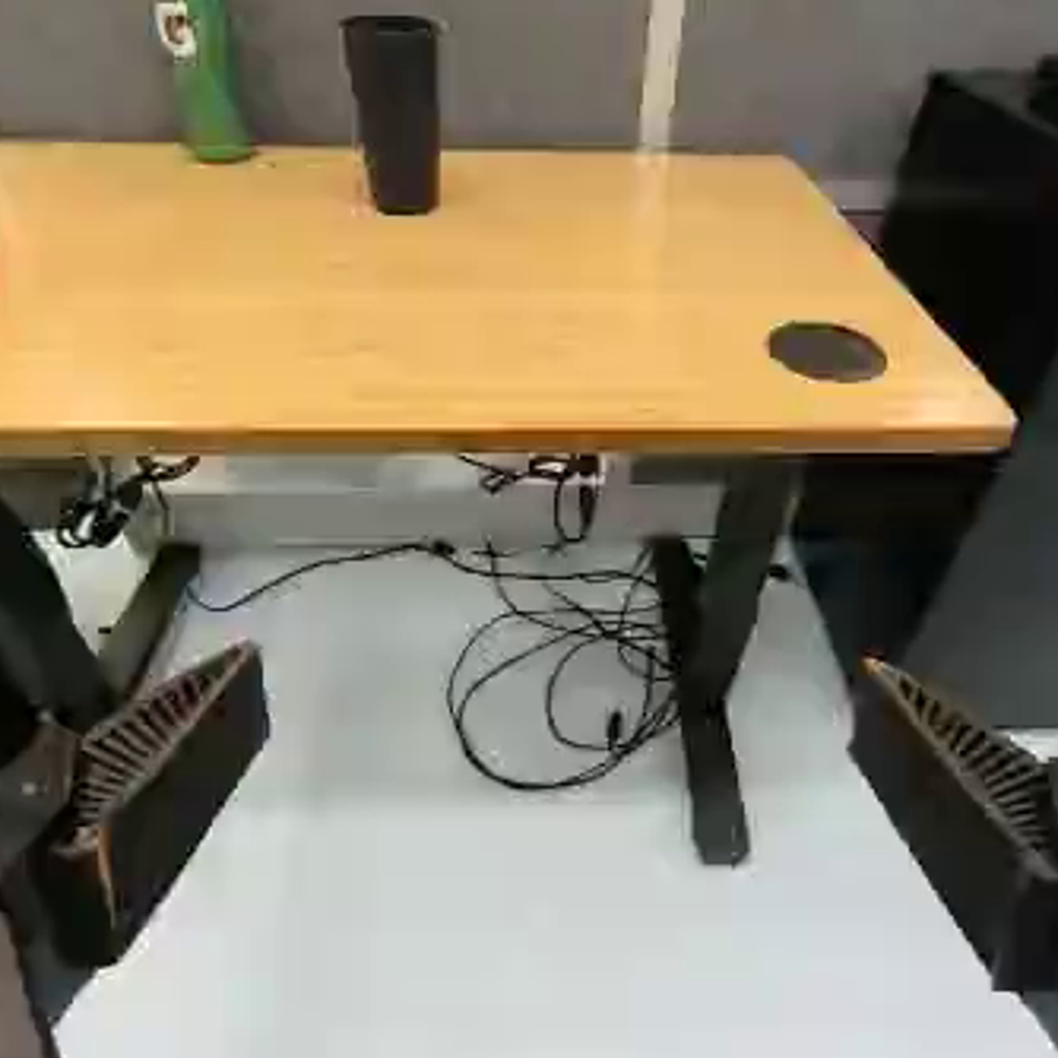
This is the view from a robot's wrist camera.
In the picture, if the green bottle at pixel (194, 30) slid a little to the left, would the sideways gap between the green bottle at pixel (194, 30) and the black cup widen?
yes
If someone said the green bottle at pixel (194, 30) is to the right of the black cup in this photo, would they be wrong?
yes
